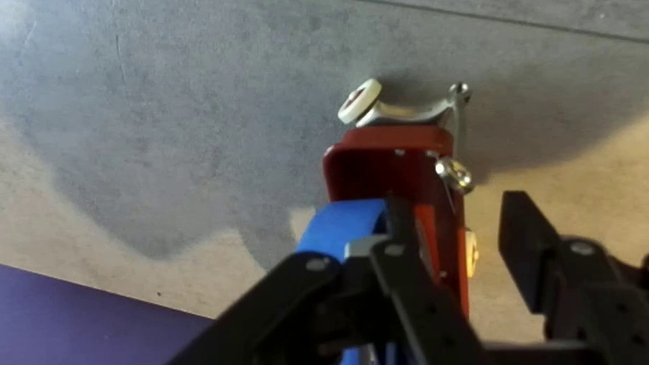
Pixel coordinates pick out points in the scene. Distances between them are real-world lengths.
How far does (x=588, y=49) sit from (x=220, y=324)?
155 mm

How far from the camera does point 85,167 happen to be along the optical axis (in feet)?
0.976

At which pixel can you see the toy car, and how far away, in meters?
[401, 154], 0.176 meters

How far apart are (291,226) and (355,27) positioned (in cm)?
11.6

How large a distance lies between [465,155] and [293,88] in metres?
0.078

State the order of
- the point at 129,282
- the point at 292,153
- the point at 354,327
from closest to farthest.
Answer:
the point at 354,327
the point at 292,153
the point at 129,282

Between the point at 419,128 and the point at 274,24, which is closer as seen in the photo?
the point at 419,128

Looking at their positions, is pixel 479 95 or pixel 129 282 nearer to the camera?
pixel 479 95

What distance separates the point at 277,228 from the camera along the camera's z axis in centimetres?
28.1

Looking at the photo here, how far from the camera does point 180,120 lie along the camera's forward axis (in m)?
0.257

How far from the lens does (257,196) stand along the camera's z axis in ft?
0.891

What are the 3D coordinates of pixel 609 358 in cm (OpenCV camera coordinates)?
(4.5, 2.8, 8.2)

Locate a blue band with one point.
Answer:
(341, 220)

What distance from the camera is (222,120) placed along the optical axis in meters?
0.249

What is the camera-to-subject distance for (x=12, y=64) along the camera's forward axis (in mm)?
268

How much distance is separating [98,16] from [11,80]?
0.073 metres

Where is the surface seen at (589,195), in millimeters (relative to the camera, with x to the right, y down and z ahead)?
(110, 6, 213)

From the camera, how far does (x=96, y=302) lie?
0.382 meters

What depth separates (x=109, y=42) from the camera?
24.2 cm
